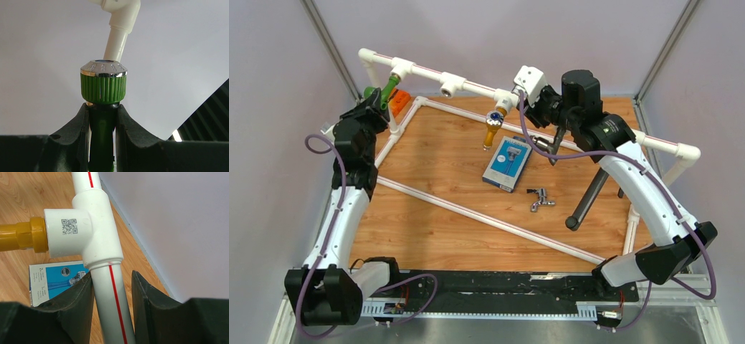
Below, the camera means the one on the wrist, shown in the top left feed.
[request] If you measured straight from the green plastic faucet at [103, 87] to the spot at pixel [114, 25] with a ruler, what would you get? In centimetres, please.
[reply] 12 centimeters
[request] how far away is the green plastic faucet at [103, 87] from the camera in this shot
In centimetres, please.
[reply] 11 centimeters
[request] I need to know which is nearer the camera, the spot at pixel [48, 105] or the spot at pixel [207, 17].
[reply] the spot at pixel [207, 17]
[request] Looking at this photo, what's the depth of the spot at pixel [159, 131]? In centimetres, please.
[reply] 85 centimeters
